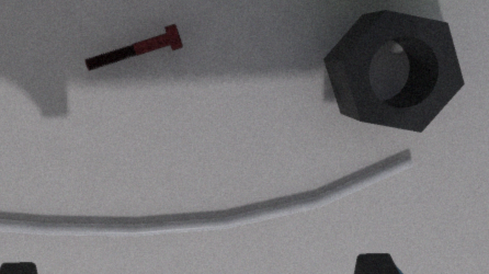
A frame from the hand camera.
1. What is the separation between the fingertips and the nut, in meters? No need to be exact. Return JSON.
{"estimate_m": 0.09}
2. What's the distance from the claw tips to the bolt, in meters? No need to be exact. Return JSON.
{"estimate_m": 0.07}
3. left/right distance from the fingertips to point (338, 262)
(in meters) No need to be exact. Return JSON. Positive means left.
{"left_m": -0.05}
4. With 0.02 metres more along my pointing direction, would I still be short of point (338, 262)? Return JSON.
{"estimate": true}
